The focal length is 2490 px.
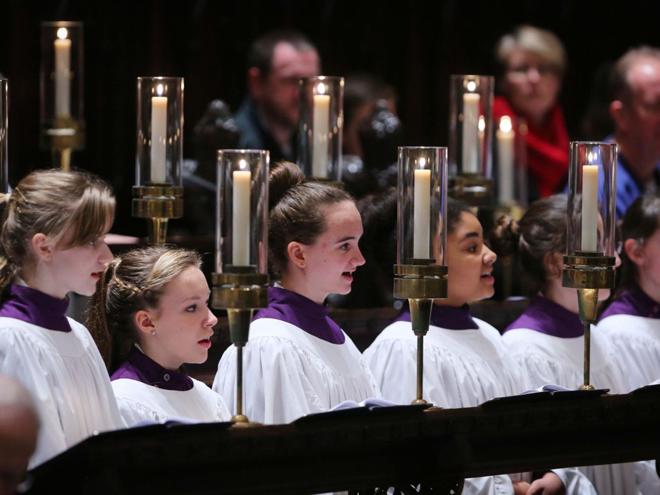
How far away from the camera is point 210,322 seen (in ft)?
21.8

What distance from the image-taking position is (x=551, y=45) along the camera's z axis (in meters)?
13.9

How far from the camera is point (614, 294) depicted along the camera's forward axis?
30.8 ft

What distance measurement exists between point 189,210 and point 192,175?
33cm

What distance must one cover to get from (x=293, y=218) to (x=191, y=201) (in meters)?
4.19

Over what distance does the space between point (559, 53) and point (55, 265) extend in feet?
26.9

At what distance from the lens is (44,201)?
6039 millimetres

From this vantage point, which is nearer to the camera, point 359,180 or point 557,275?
point 557,275

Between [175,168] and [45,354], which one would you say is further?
[175,168]

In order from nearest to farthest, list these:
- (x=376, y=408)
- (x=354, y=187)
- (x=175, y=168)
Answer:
(x=376, y=408) < (x=175, y=168) < (x=354, y=187)

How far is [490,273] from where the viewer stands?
8.16 m

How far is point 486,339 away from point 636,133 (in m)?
4.40

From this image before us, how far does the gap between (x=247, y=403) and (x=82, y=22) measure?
20.8 feet

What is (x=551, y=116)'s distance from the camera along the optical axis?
14477mm

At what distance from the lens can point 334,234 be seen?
708 centimetres

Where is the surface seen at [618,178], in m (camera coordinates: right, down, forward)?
(1.36, -0.32, 11.73)

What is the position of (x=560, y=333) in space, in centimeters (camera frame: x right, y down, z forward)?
(79, 29, 848)

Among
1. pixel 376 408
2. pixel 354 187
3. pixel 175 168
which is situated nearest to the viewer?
pixel 376 408

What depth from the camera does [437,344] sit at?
7812mm

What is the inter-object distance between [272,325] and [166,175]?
106 cm

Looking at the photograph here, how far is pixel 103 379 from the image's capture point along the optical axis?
6211mm

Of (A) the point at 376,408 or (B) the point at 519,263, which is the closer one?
(A) the point at 376,408

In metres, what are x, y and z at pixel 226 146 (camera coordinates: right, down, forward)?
(-0.47, -0.45, 11.14)
